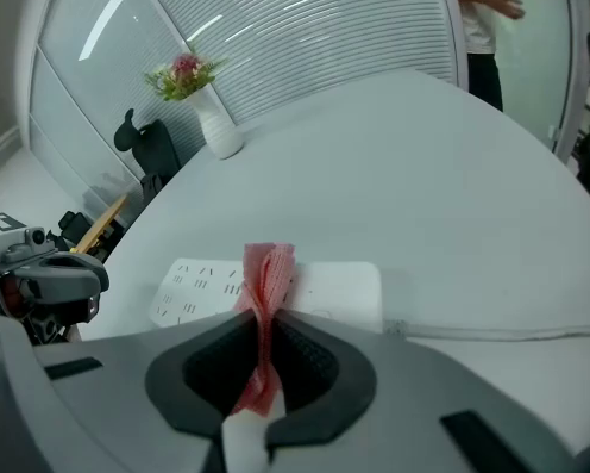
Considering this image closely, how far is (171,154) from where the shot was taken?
2.501ft

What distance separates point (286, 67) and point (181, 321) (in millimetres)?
900

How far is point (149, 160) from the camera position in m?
0.823

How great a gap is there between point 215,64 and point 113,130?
4.244 feet

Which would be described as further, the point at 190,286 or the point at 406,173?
the point at 406,173

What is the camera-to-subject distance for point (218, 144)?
431mm

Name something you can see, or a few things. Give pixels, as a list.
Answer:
- white cord (521, 336)

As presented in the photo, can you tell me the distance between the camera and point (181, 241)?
0.921ft

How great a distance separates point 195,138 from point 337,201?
42.02 inches

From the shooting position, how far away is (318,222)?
0.195 m

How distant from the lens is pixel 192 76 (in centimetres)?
28.7

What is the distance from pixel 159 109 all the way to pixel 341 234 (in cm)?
122.8

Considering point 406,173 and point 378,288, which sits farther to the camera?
point 406,173

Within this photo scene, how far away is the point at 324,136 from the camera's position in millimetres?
325

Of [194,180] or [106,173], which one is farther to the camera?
[106,173]

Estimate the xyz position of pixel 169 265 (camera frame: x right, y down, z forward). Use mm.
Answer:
(-202, 50, 248)

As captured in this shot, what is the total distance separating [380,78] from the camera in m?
0.491

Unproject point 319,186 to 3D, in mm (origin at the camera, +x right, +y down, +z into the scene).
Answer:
(33, -66, 233)
